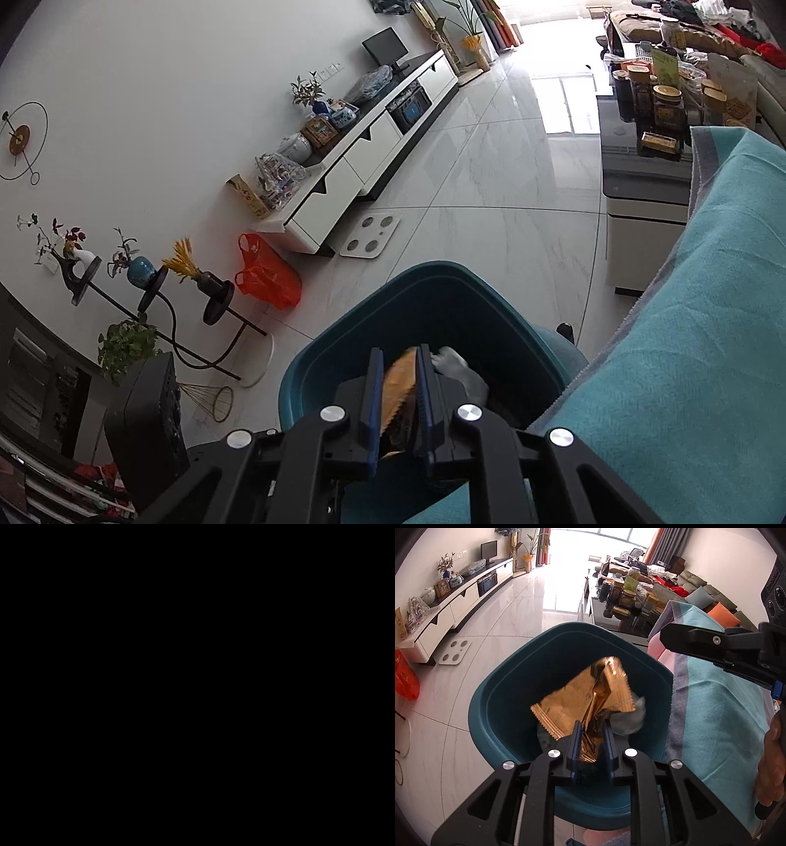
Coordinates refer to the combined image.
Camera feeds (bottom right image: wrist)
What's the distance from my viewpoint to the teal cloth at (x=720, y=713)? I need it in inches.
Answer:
approximately 3.6 in
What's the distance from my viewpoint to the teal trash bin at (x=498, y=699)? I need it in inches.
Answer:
approximately 5.0 in
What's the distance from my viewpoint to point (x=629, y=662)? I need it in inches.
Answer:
approximately 8.0 in
